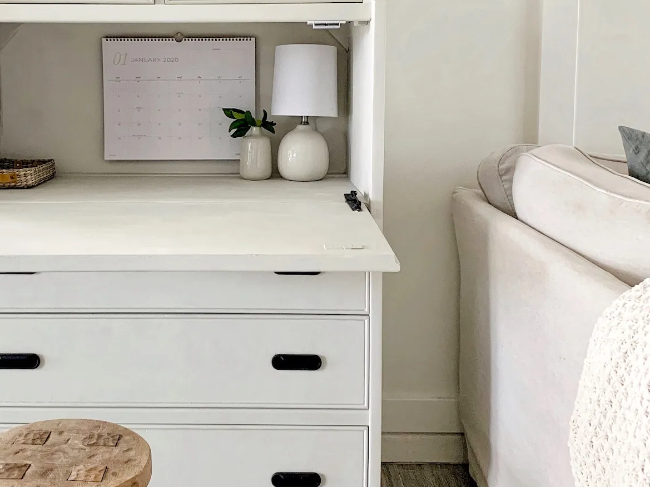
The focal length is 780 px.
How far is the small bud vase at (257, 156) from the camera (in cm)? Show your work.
Edges: (255, 126), (255, 180)
Real span ≈ 14.3 cm
Span in the image = 180 - 126 = 54 px
Distance from the camera = focal length * real span / span in the image = 780 * 14.3 / 54 = 206.6 cm
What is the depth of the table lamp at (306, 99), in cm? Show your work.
Edges: (304, 44), (304, 181)
Real span ≈ 35.3 cm
Span in the image = 181 - 44 = 137 px
Distance from the camera = focal length * real span / span in the image = 780 * 35.3 / 137 = 201.0 cm
